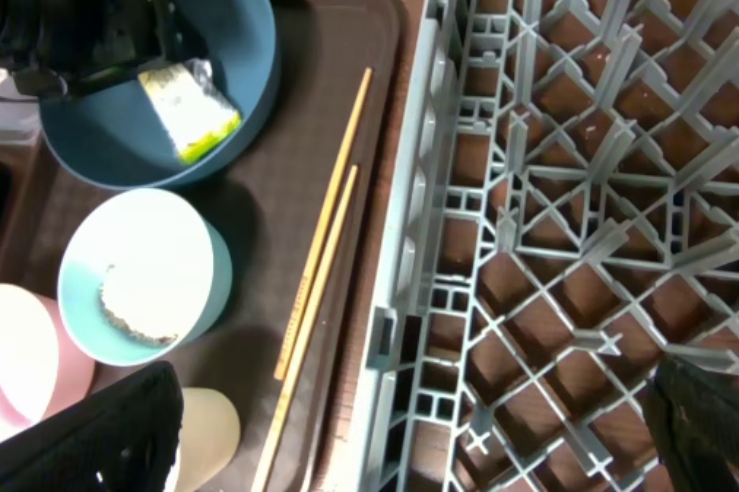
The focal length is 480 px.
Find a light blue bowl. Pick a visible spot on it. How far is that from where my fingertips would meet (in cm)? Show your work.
Where the fingertips would meet: at (404, 401), depth ≈ 9.5 cm
Light blue bowl: at (145, 227), depth ≈ 35.9 cm
Forward = object depth − fingertip depth = 35.9 − 9.5 = 26.4 cm
Right of the fingertips ≈ -19.8 cm
Down from the fingertips ≈ -3.5 cm
Total distance = √(forward² + right² + down²) = √(26.4² + (-19.8)² + (-3.5)²) = 33.2 cm
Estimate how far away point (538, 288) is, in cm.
30.5
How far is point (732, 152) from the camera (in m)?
0.23
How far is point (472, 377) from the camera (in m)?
0.31
